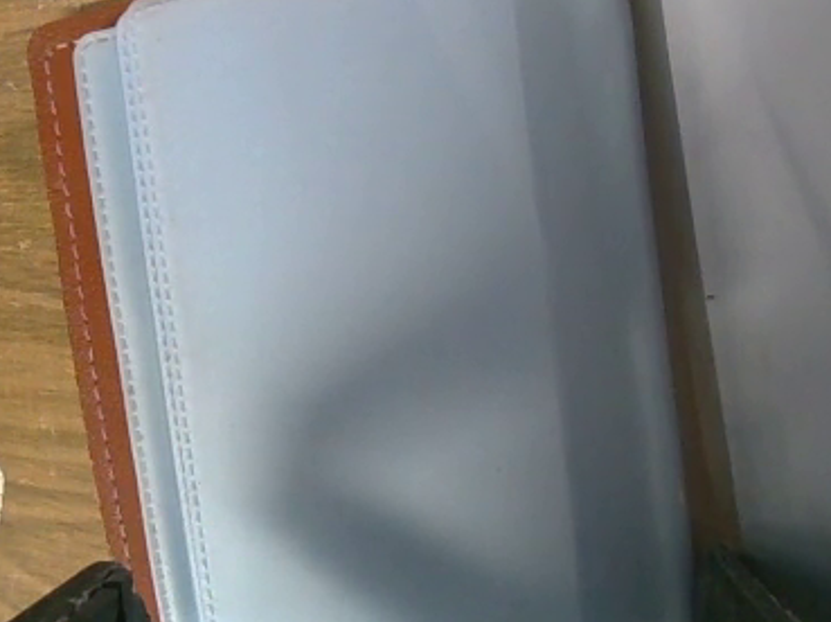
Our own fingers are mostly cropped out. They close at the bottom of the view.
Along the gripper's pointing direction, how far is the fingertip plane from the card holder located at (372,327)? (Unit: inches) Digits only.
0.7
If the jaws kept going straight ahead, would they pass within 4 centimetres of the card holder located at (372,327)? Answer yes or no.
Yes
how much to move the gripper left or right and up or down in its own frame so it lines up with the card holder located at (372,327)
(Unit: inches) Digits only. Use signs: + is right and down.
(-0.2, -1.0)
